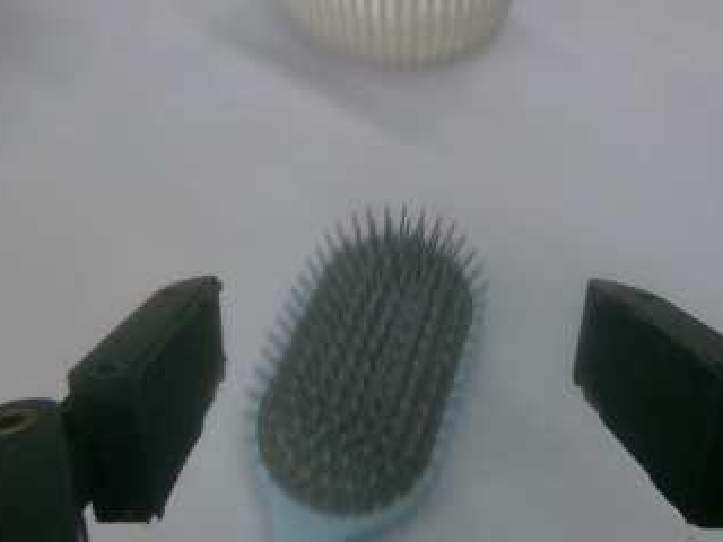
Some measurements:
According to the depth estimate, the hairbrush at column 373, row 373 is 19.4 centimetres from the camera.
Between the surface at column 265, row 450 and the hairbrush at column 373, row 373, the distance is 5.0 centimetres.
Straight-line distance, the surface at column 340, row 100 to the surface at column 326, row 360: 15.1 centimetres.
